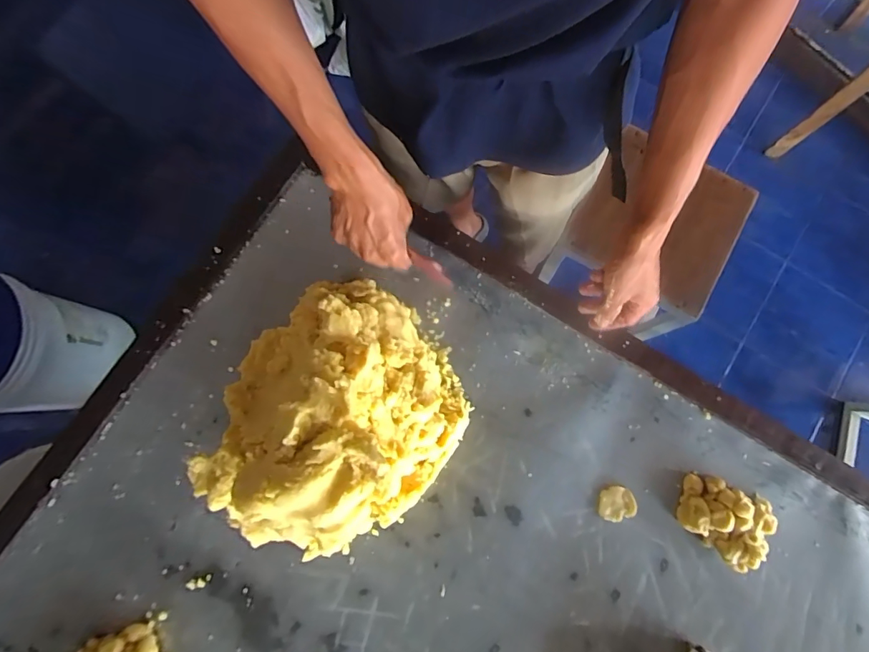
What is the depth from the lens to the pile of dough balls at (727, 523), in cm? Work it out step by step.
Edge pixels: (676, 504), (769, 547)
Physical size across the view ≈ 12.8 cm
Size in pixels = √((769 − 676)² + (547 − 504)²) = 102 px
Focal length ≈ 460 px
Depth = focal length × physical size / size in pixels = 460 × 12.8 / 102 = 57.7 cm
